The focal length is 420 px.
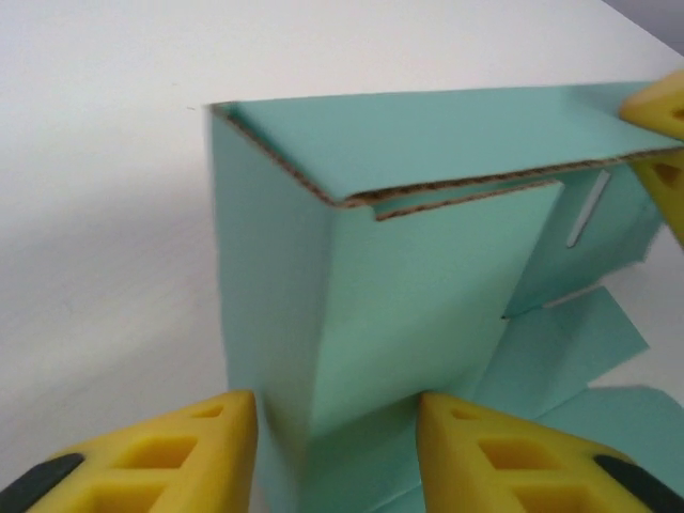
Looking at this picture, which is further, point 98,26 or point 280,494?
point 98,26

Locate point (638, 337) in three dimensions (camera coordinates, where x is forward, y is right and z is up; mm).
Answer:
(196, 142, -38)

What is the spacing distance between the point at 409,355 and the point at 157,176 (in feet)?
0.448

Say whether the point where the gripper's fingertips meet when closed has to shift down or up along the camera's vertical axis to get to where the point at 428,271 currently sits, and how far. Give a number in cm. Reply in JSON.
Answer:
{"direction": "up", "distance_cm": 3.2}

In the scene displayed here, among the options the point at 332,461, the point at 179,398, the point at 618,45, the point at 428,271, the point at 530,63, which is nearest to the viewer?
the point at 428,271

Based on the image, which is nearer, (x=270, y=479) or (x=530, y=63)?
(x=270, y=479)

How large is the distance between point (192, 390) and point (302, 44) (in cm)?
20.8

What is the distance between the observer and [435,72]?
276 millimetres

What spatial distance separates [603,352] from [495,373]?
0.198 ft

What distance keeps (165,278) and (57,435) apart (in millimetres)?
56

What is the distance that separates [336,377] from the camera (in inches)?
2.76

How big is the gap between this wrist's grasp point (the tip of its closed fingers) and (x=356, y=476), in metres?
0.019

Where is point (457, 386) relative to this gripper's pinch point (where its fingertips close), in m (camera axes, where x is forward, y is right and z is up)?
(0.007, 0.027, 0.004)

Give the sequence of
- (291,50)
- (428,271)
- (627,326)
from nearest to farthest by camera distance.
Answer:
(428,271), (627,326), (291,50)

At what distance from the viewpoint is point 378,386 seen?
0.079 meters

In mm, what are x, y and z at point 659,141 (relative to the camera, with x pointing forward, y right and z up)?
(90, 70, 25)

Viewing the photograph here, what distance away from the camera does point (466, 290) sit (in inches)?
2.96

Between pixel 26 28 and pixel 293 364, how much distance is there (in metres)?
0.219

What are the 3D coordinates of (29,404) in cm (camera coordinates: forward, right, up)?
(11.8, -8.8, -4.2)

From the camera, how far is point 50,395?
120mm

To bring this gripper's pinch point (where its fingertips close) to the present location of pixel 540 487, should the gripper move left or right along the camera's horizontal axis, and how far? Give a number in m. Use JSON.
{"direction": "right", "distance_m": 0.026}

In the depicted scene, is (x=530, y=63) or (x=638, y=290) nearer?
(x=638, y=290)

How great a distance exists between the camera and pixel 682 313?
0.697 ft

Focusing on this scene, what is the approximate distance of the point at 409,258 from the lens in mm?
62

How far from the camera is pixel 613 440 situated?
162mm

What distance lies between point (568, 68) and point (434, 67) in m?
0.139

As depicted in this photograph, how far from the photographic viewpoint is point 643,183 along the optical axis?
101 mm
